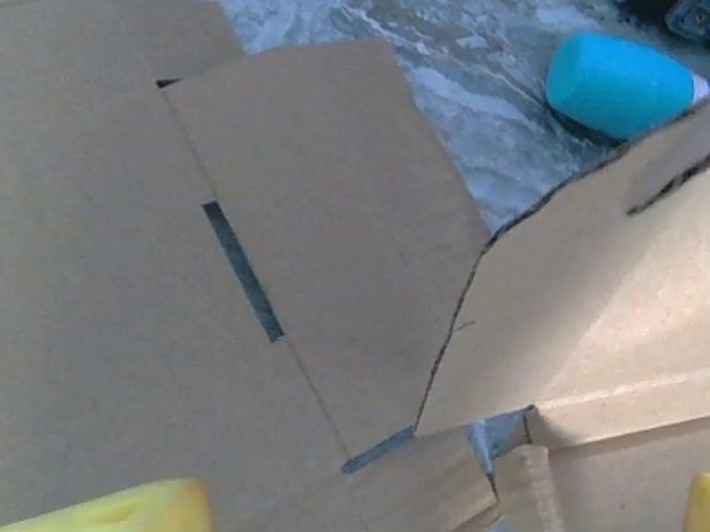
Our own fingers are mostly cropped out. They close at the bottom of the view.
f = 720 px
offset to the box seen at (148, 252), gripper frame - left by 0.105 m, down by 0.038 m and forward by 0.157 m
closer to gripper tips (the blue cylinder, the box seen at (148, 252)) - the box
